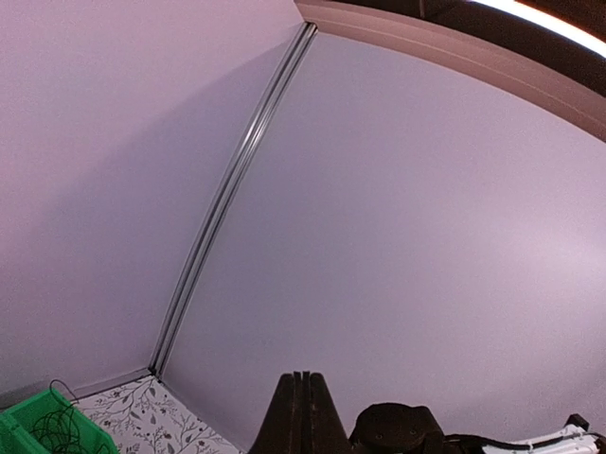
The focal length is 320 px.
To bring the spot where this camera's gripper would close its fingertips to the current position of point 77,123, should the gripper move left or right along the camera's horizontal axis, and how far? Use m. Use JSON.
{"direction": "left", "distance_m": 0.297}

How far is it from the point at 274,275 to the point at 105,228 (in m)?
0.343

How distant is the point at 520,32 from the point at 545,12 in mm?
718

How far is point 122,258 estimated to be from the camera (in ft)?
1.728

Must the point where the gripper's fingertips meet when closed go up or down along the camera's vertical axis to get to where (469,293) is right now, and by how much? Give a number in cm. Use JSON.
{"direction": "down", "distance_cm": 7.8}

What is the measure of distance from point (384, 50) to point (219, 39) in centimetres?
35.5

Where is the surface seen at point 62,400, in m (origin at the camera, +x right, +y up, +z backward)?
(-0.404, -0.302, -0.387)

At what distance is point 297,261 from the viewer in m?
0.644

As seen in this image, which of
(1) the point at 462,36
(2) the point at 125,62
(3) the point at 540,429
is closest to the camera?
(2) the point at 125,62

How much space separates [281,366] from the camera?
633 millimetres

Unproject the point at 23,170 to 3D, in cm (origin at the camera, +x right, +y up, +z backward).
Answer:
(-35.1, 6.6, -30.2)

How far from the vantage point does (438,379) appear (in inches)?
20.61

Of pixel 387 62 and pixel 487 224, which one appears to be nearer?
pixel 487 224

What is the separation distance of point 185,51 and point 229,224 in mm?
383

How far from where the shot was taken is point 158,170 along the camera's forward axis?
20.52 inches

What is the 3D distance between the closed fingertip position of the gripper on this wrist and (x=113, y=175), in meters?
0.467

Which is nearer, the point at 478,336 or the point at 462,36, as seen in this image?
the point at 478,336

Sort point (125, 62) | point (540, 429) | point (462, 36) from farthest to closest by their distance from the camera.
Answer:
1. point (462, 36)
2. point (540, 429)
3. point (125, 62)

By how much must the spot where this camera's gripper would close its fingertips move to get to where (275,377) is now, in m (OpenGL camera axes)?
(-0.053, -0.280, -0.542)

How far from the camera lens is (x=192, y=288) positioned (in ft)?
2.370

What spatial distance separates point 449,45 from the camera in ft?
6.099

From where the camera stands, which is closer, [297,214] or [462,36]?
[297,214]

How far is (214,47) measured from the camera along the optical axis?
48.9 centimetres

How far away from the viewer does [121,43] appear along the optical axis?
1.126 ft

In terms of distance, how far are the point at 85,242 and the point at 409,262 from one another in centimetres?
56.2

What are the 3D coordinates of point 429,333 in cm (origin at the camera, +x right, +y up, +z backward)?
(24.0, -20.5, -54.3)

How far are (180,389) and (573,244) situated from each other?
949 millimetres
